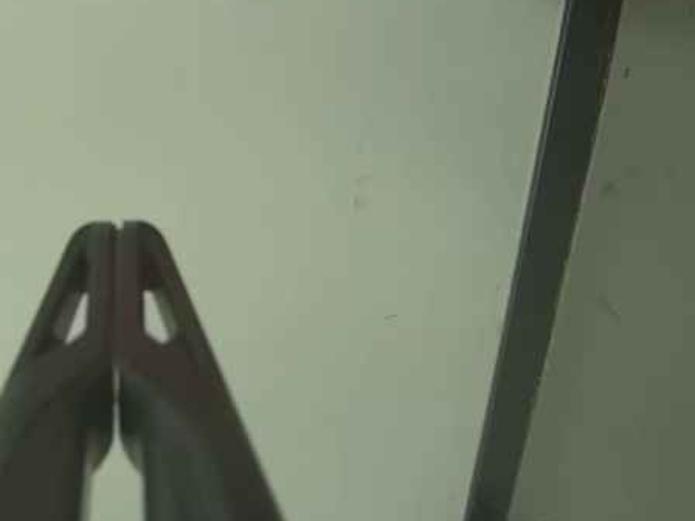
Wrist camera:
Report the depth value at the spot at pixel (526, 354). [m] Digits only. 0.805
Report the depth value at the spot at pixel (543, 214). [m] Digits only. 0.731
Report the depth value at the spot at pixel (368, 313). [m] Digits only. 0.722
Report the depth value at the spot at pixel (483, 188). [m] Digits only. 0.702
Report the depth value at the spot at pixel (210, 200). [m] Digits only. 0.611
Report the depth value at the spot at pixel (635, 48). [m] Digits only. 0.656
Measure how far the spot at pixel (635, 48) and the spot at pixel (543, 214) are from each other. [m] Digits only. 0.154
